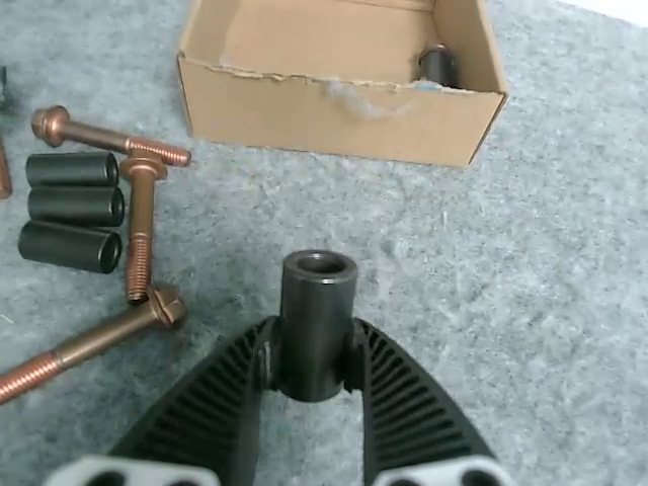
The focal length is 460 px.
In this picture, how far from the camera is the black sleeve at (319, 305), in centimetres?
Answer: Seen from the camera, the black sleeve at (319, 305) lies at a depth of 11.5 cm.
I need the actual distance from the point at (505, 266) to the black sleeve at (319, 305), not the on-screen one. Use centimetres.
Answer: The segment joining the point at (505, 266) and the black sleeve at (319, 305) has a length of 13.9 cm.
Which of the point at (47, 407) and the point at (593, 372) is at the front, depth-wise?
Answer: Comparing the point at (47, 407) with the point at (593, 372), the nearer to the camera is the point at (47, 407).
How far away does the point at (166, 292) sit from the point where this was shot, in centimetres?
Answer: The range from the camera to the point at (166, 292) is 18.6 cm.
